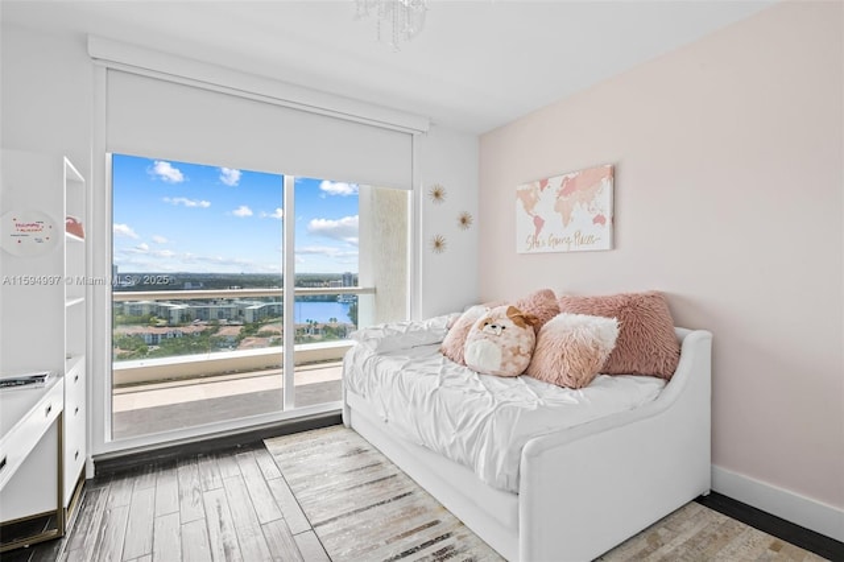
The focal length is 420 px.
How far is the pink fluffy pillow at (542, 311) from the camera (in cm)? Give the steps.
Opposite edges: (522, 312), (551, 289)
Real size ≈ 24.0 cm
Size in the image = √((551 − 522)² + (312 − 289)²) = 37 px
Distance from the camera = focal length × real size / size in the image = 420 × 24.0 / 37 = 272.4 cm
